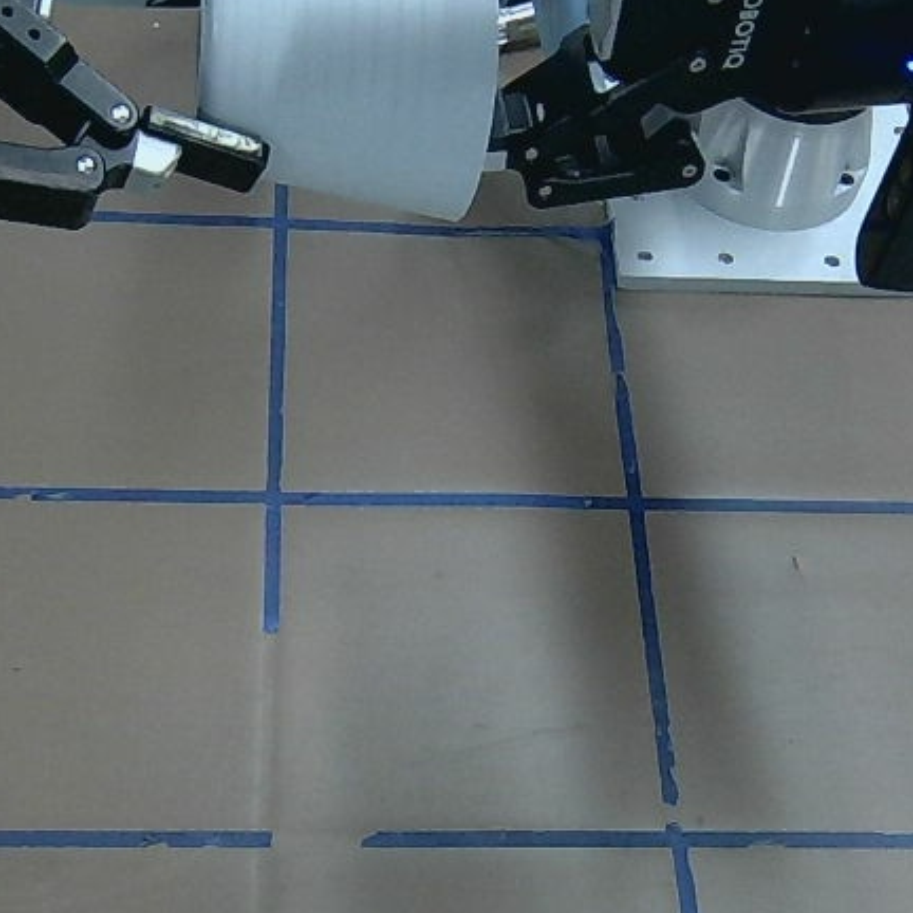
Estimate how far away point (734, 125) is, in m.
1.060
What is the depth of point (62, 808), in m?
0.857
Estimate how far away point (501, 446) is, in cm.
99.8
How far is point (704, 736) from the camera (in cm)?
89.9
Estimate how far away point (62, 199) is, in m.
0.410
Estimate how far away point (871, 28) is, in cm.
41.2
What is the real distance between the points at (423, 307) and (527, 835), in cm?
40.2
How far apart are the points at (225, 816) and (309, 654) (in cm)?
11.7
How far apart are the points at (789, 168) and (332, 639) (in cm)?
48.9
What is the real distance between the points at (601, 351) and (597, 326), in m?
0.023
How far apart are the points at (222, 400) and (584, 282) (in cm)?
28.6
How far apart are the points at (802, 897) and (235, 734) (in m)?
0.343
